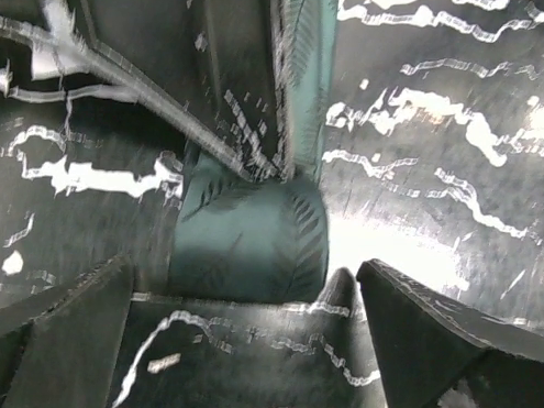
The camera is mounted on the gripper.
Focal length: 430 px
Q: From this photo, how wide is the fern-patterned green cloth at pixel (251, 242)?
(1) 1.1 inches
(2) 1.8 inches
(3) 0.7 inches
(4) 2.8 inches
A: (2)
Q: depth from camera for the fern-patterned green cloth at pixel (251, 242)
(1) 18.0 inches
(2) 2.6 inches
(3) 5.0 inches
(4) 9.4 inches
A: (3)
